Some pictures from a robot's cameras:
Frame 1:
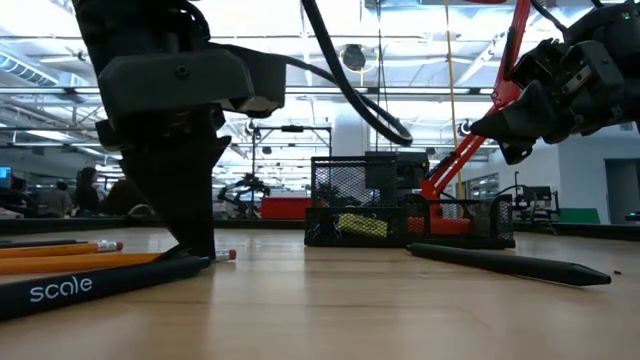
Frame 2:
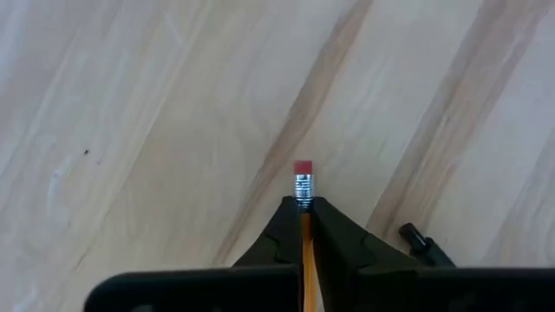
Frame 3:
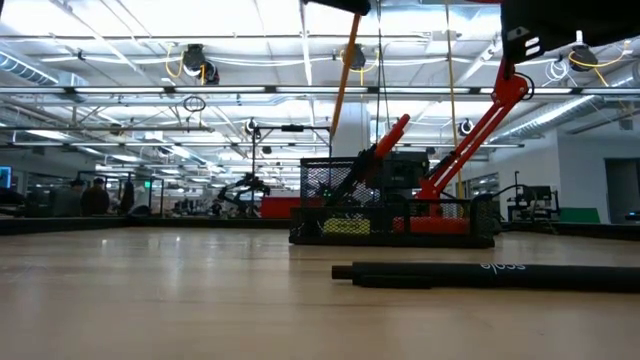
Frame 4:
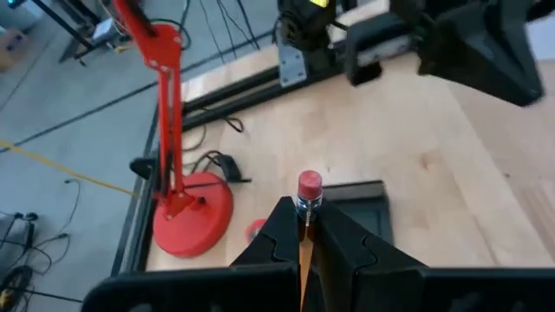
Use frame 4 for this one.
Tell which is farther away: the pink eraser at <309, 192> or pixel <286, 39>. pixel <286, 39>
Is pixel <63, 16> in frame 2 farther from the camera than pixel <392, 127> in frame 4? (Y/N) N
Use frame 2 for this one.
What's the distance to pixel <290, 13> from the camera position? 9.1 centimetres
